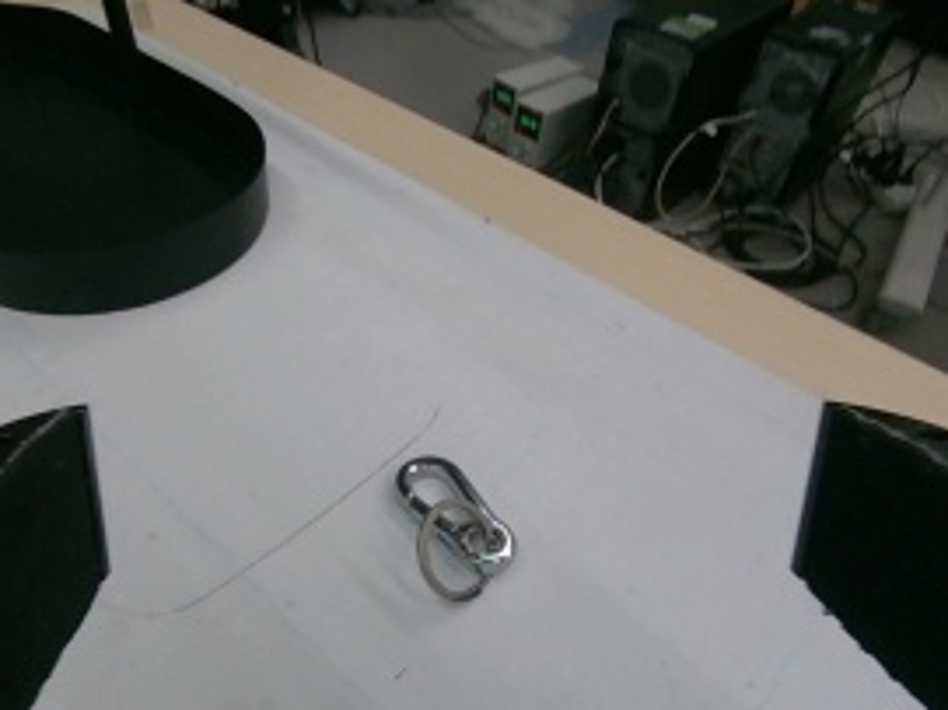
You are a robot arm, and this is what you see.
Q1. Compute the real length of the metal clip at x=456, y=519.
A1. Approx. 4.6 centimeters.

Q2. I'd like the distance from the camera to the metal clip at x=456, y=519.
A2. Approx. 24.3 centimeters.

